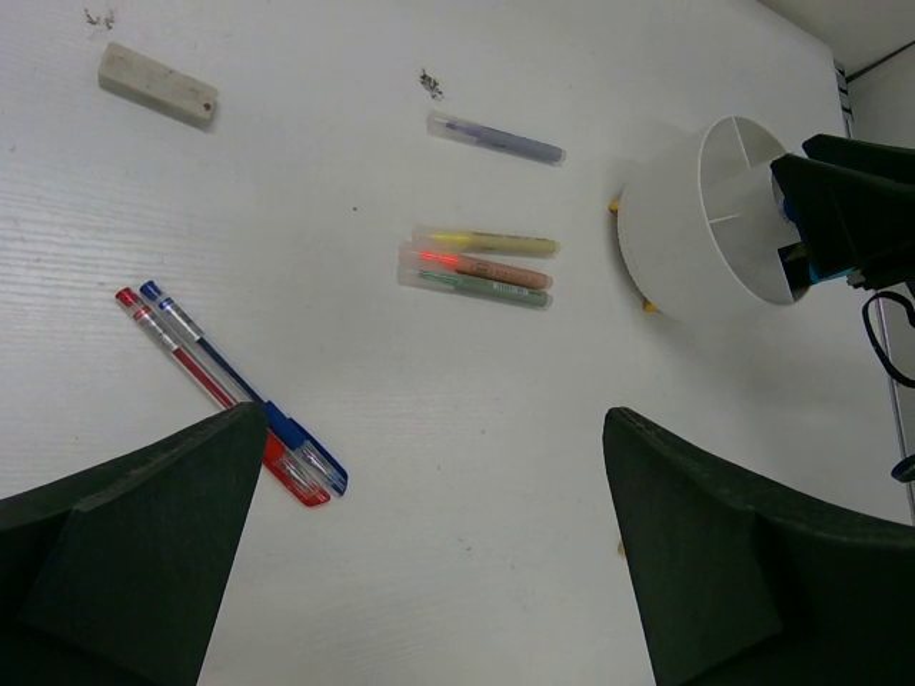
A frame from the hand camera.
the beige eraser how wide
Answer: 2.4 cm
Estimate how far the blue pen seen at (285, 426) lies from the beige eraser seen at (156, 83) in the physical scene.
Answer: 19.2 cm
